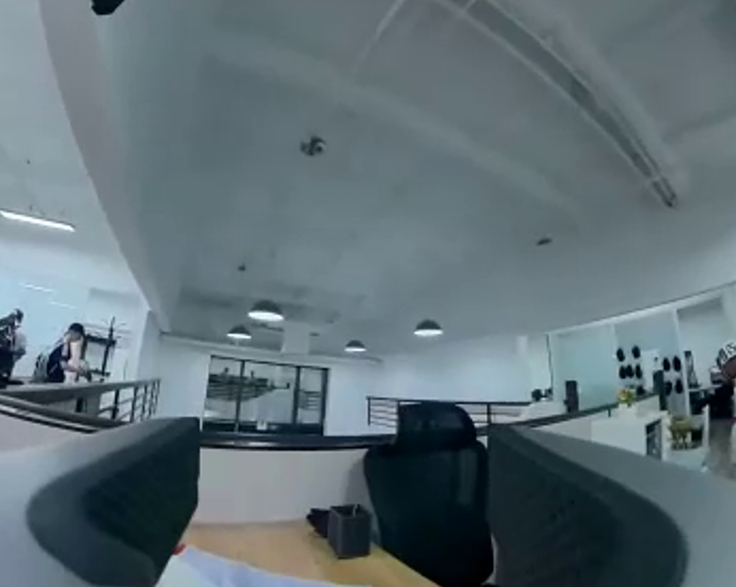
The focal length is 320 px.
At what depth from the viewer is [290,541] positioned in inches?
30.50

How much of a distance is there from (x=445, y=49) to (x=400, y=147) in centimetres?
115.6

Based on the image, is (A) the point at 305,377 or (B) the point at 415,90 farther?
(A) the point at 305,377

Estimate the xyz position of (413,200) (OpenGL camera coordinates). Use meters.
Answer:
(0.602, 1.191, -4.050)

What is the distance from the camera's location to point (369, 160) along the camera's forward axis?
330.8cm

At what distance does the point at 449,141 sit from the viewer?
3013mm

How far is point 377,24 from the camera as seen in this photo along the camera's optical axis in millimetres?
1853

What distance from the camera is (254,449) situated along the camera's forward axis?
3.013ft

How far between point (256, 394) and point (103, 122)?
647.5 centimetres

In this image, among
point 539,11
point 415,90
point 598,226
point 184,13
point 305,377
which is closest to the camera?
point 184,13

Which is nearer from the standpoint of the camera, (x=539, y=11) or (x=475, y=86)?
(x=539, y=11)

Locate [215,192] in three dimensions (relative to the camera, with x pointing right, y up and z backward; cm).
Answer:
(-197.4, 131.2, -378.5)

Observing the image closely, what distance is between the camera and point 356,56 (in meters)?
2.113

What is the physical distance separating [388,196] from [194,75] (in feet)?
8.459

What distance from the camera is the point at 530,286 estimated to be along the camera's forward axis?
529.6cm

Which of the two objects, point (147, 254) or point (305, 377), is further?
point (305, 377)

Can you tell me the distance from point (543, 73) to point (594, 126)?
36.47 inches

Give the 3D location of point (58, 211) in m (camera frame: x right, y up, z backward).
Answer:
(-5.113, 1.294, -3.854)

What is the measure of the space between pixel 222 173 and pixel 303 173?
0.987 metres

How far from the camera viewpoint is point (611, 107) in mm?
2136

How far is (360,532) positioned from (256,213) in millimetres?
4299

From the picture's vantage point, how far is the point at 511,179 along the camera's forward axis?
3.545 m

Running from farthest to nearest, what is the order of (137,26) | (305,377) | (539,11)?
(305,377), (539,11), (137,26)
